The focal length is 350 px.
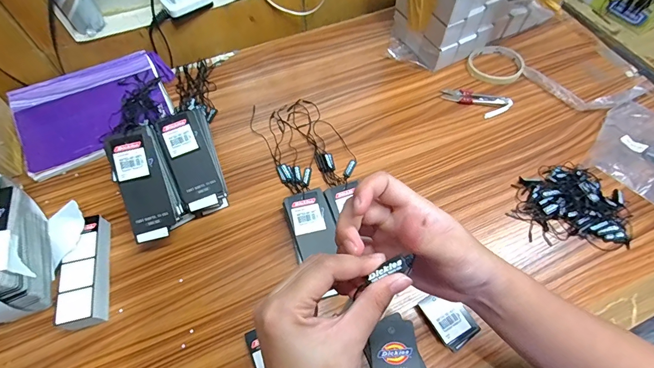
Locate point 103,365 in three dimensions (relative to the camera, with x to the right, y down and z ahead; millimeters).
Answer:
(-236, 192, 373)

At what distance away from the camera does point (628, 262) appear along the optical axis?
17.03 inches

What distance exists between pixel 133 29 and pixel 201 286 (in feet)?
1.317

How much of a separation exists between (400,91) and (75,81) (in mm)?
505

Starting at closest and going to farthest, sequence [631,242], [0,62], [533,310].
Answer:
[533,310], [631,242], [0,62]

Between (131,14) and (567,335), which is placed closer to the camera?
(567,335)

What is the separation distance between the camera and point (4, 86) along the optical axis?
512 mm

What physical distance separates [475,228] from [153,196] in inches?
15.70

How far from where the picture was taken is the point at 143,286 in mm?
416

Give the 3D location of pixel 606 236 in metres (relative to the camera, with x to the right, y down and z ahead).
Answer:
(0.350, 0.066, 0.441)

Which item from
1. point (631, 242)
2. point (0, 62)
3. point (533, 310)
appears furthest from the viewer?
point (0, 62)

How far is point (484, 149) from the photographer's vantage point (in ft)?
1.686

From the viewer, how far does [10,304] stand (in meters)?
0.356

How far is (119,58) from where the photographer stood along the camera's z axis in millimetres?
556

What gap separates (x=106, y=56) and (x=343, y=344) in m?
0.571

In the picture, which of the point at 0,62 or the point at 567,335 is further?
the point at 0,62

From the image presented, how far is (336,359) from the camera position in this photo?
19.6cm

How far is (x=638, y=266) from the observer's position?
16.92 inches

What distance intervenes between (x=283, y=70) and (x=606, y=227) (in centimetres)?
51.1

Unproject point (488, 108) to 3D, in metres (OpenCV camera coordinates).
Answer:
(0.251, -0.116, 0.546)

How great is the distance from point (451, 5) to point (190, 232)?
0.467m

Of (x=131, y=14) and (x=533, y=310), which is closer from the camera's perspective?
(x=533, y=310)

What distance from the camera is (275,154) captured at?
0.506m
